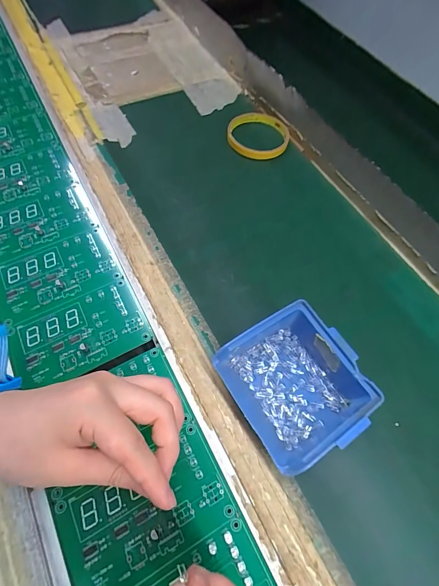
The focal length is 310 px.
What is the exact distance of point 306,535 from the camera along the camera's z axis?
231mm

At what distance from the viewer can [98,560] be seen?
0.228 metres

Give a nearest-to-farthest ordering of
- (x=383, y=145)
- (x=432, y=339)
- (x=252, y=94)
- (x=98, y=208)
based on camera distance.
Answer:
(x=432, y=339)
(x=98, y=208)
(x=252, y=94)
(x=383, y=145)

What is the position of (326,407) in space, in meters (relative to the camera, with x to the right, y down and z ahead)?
(0.092, 0.099, 0.269)

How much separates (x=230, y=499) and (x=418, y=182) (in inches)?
94.73

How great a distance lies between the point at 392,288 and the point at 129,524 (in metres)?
0.327

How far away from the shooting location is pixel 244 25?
197.7 cm

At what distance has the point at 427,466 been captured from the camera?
0.256m

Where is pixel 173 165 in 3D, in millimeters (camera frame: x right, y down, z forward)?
(-62, -172, 418)

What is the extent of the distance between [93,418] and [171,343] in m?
0.130

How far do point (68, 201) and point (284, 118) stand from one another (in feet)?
0.991

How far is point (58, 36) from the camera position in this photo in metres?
0.596

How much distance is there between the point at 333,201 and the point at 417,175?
2.094 m

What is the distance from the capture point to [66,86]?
496 mm

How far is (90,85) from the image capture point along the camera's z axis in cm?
49.4

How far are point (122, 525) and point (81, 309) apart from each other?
19.2cm

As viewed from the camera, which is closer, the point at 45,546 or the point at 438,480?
the point at 45,546

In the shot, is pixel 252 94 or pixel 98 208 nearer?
pixel 98 208

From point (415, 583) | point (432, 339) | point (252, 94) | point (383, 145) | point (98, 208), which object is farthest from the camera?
point (383, 145)

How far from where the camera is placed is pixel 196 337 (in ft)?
0.964

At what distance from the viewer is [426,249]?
32.1 centimetres

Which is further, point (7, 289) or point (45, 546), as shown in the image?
point (7, 289)

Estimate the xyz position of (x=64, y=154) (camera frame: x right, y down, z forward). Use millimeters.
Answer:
(-211, -187, 420)
